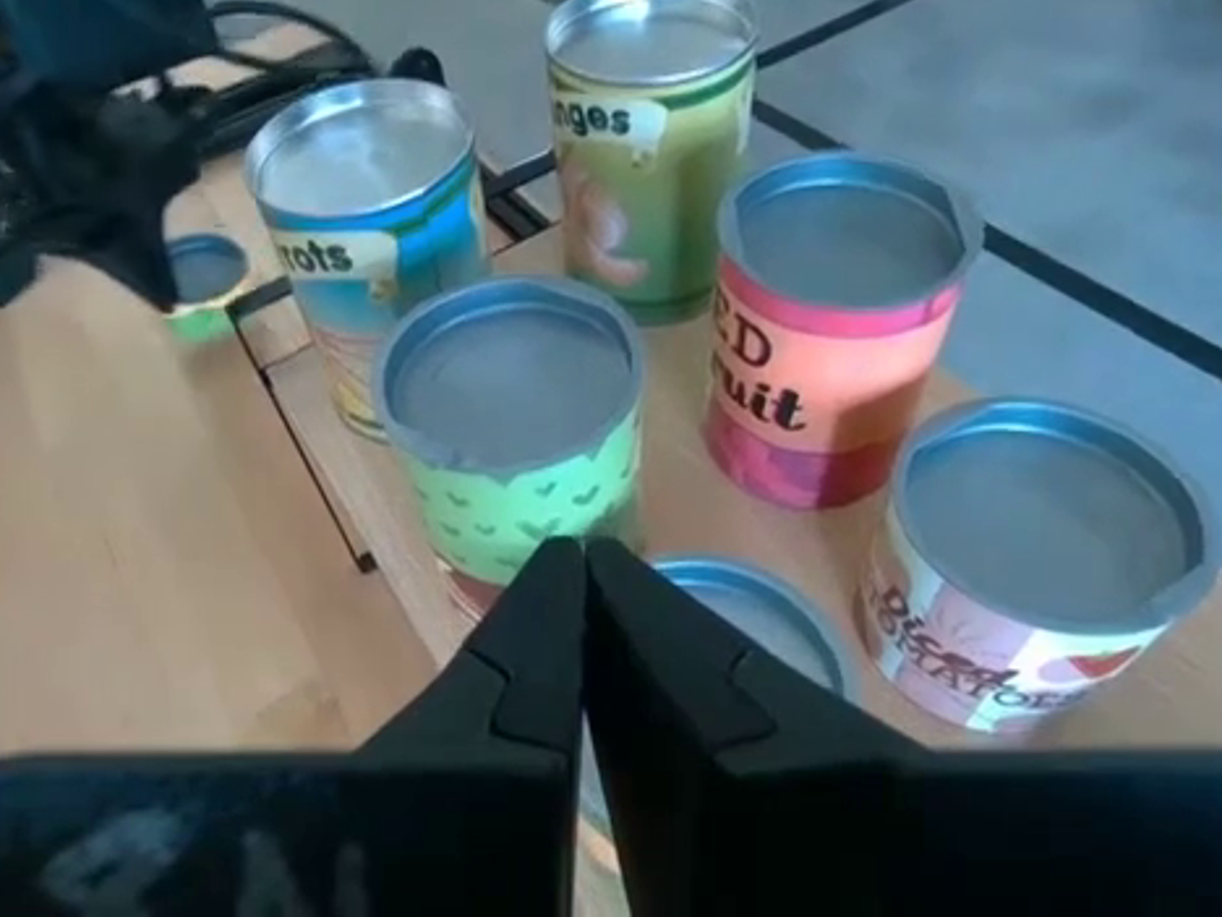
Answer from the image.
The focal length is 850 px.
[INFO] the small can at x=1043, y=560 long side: 0.081m.
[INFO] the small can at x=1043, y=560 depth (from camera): 0.189m.
